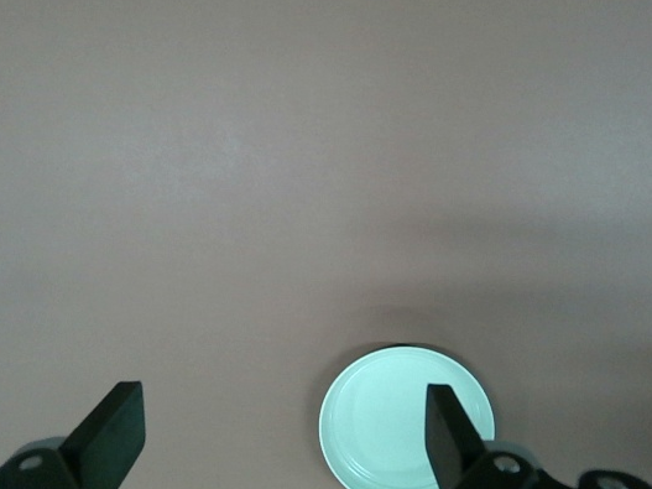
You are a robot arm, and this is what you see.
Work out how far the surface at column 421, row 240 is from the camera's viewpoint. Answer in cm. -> 53.4 cm
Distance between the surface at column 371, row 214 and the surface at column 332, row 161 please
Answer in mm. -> 73 mm
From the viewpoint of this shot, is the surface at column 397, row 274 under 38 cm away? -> no
